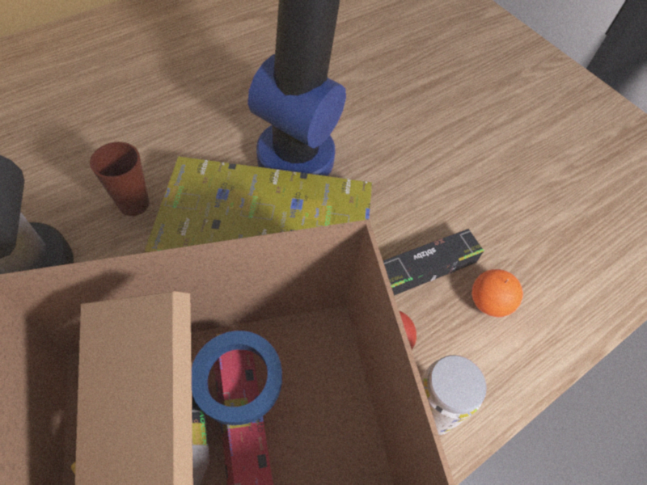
**If I'm looking through this camera, how far away is the point at (x=288, y=379)? I need it in m.**
0.686

**Determine the additional camera distance of the cup at (x=126, y=184) over the jar at (x=453, y=390). I need it in m.**
0.163

**Give the depth of the box at (x=432, y=261) relative to the camera. I need it in m.**
0.757

**Give me the depth of the point at (x=285, y=159). I need it in m.**
0.843

**So which is further, the point at (x=22, y=423) or the point at (x=551, y=309)?**
point at (x=551, y=309)

**I'd like the distance from the camera to the point at (x=543, y=347). I need it in m.**
0.739

